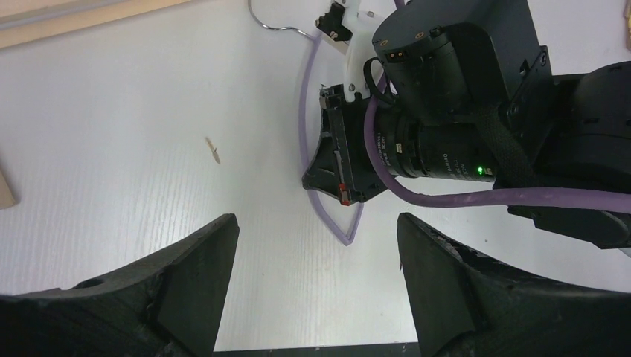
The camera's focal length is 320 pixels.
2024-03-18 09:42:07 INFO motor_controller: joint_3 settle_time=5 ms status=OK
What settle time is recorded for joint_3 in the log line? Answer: 5 ms
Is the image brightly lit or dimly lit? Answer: The image is brightly lit, with the pale surface clearly visible.
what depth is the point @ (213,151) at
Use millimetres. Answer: 331 millimetres.
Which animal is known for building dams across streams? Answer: The beaver
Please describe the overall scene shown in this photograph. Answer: A black robotic arm with a gripper reaches in from the right over a pale work surface, with a purple cable running along it. A thin purple object with a curved metal hook lies beneath the gripper. Two dark gripper fingers appear at the bottom of the view, and light wooden edges are visible at the upper left.
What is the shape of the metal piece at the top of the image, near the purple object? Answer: A curved hook
